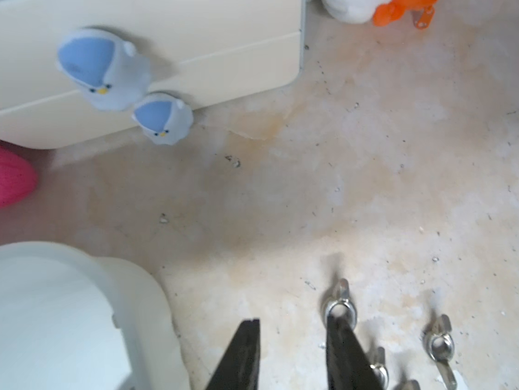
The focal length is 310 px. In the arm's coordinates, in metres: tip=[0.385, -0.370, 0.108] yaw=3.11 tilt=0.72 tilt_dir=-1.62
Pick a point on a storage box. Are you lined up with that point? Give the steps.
Storage box: pixel (13, 335)
Spot straight below the gripper: (298, 291)
Error right in the picture: about -0.161 m
Error up in the picture: about -0.022 m
Picture right, in the arm's axes = (cos(yaw), sin(yaw)) = (cos(3.11), sin(3.11)) = (-1.000, 0.032)
Picture up, in the arm's axes = (-sin(yaw), cos(yaw)) = (-0.032, -1.000)
Move = error right * picture right + error up * picture up = -0.161 * (-1.000, 0.032) + (-0.022) * (-0.032, -1.000) = (0.162, 0.017) m
New position = tip + move = (0.385, -0.370) + (0.162, 0.017) = (0.547, -0.353) m
Length of the move = sqrt(0.162^2 + 0.017^2) = 0.163 m
Lined up (within 0.02 m)? 0.163 >= 0.02, so no
